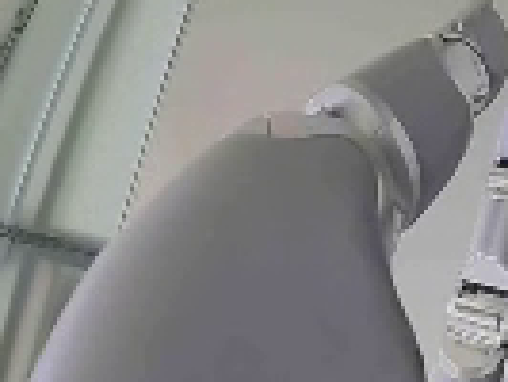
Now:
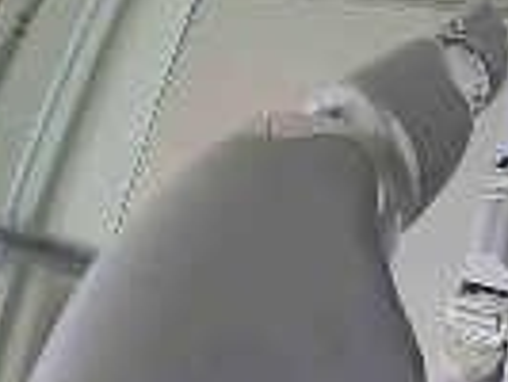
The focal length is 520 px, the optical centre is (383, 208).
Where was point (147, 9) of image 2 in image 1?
[146, 0]
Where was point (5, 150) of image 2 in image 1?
[9, 146]
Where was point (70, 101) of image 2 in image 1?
[72, 94]
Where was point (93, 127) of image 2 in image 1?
[96, 120]
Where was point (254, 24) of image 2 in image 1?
[255, 9]
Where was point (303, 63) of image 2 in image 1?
[305, 44]
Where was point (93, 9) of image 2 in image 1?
[92, 2]
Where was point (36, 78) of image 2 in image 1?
[37, 73]
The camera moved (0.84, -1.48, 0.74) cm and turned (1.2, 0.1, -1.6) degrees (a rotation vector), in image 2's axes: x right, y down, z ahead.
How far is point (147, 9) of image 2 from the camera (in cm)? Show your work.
In image 1: (146, 0)
Lens distortion: too large to triangulate
Depth: about 161.1 cm
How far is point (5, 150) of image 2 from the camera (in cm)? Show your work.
In image 1: (9, 146)
Lens distortion: too large to triangulate
Depth: about 133.7 cm
